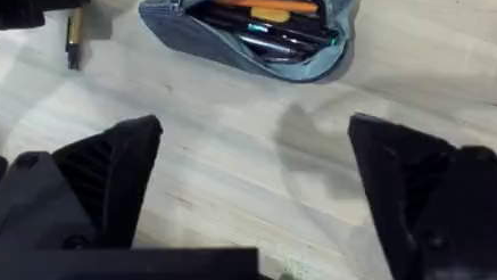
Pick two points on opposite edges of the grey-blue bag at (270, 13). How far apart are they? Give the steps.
Physical size ≈ 21.8 cm
Opposite edges: (140, 13), (350, 13)
Size in the image = 350 - 140 = 210 px
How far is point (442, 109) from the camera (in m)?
0.446
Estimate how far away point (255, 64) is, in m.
0.397
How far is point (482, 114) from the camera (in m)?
0.438
